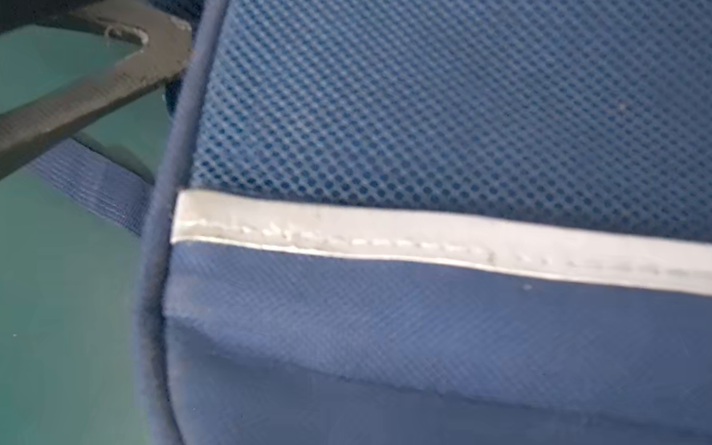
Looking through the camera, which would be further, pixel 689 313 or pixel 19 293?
pixel 19 293

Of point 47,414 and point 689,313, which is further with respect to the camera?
point 47,414

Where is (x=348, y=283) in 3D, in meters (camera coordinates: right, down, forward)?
(-0.001, 0.009, 0.084)

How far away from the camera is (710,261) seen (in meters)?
0.080

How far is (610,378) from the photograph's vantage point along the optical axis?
0.254 feet

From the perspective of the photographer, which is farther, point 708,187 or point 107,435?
point 107,435

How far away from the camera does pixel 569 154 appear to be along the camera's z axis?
3.35 inches

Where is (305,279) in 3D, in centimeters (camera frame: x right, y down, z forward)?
(-0.8, 0.9, 8.5)

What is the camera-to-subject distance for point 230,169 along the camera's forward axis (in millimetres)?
91

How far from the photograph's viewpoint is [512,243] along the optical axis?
0.271 feet

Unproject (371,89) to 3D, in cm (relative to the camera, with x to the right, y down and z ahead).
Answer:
(0.2, -1.9, 9.1)

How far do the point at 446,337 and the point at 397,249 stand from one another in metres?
0.015

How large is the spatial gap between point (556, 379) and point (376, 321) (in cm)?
2.7

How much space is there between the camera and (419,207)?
86 millimetres

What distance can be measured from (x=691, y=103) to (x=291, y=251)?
6.2 cm

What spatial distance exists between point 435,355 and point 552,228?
0.079ft

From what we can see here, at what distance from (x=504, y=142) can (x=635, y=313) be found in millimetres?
30

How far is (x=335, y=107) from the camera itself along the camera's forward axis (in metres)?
0.091

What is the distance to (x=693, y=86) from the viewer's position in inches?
3.42

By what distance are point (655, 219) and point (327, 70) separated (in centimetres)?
5.4

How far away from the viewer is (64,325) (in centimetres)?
25.6
